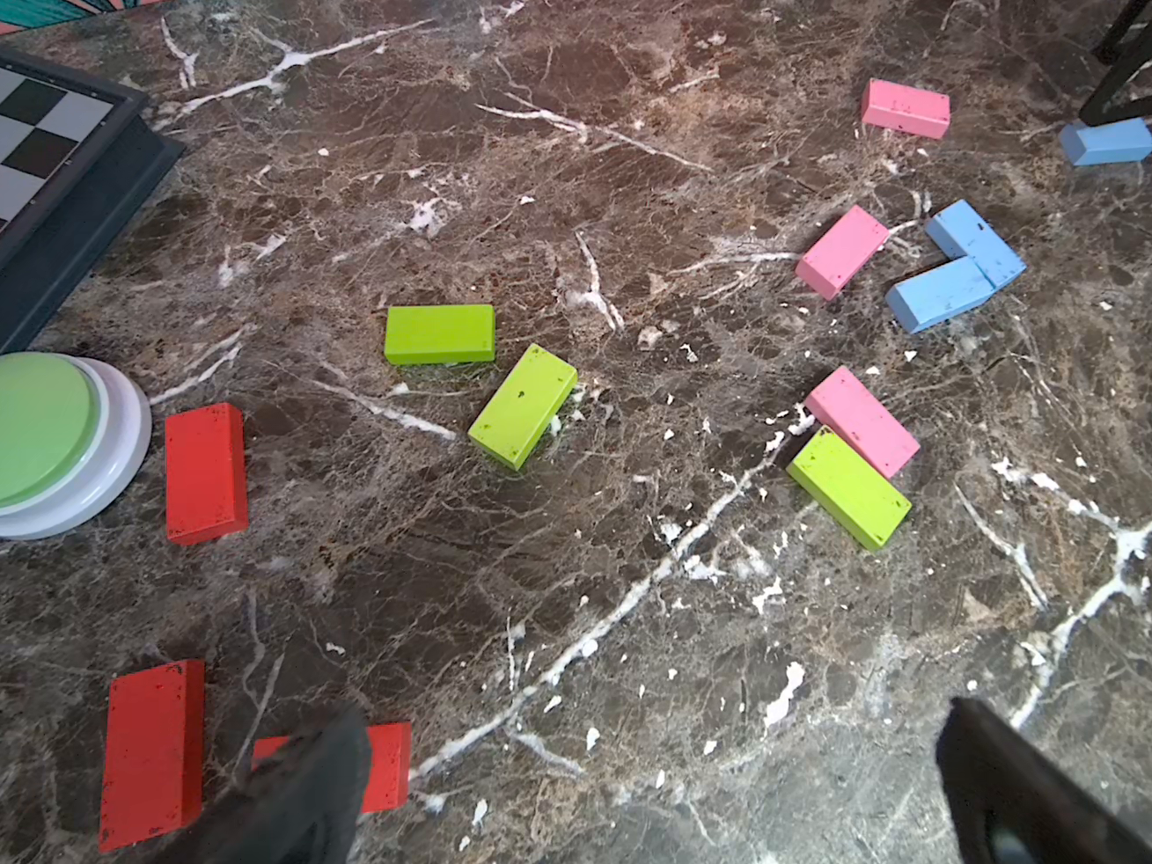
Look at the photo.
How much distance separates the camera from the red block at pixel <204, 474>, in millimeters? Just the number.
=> 289
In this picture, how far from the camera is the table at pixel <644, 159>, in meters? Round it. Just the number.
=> 0.41
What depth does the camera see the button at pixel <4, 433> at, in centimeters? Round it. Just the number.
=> 27
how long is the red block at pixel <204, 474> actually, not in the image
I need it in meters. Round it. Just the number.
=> 0.06
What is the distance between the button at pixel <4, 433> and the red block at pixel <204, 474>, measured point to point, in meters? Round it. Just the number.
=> 0.08
